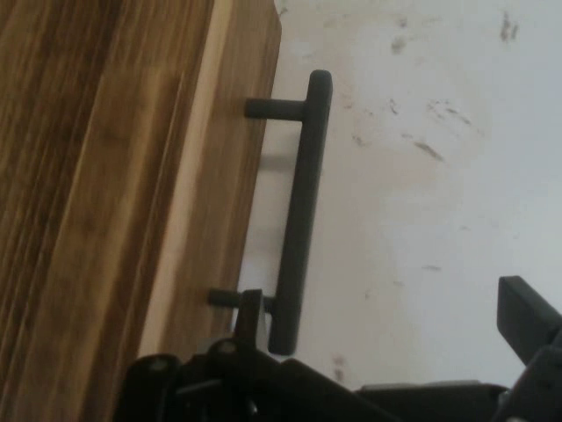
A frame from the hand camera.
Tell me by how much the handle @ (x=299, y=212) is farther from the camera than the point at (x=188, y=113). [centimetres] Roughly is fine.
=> About 5 centimeters.
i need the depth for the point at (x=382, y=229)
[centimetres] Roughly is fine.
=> 37 centimeters or so.
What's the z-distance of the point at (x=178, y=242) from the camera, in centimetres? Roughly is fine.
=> Estimated at 27 centimeters.
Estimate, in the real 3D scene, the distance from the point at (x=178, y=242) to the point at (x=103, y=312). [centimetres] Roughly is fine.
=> Close to 5 centimeters.
